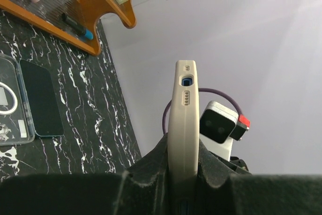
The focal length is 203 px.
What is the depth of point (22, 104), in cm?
34.1
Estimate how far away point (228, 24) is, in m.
0.768
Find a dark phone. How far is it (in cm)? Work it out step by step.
Location: (41, 99)
Opposite edges: (34, 63), (51, 136)
Size in the image = √((51 − 34)² + (136 − 63)²) = 75 px
True size ≈ 14.7 cm
Depth = focal length × true size ÷ size in the image = 203 × 14.7 ÷ 75 = 39.8 cm
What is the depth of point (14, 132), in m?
0.313
